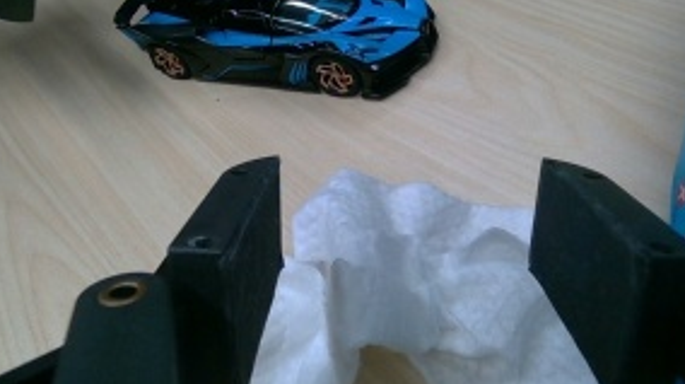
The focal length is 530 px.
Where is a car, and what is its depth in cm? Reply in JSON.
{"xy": [312, 30], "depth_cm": 22.2}
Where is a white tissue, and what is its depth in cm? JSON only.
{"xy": [408, 281], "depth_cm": 13.4}
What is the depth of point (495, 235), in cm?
14.6
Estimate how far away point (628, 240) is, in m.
0.07
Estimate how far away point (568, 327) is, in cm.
8.8
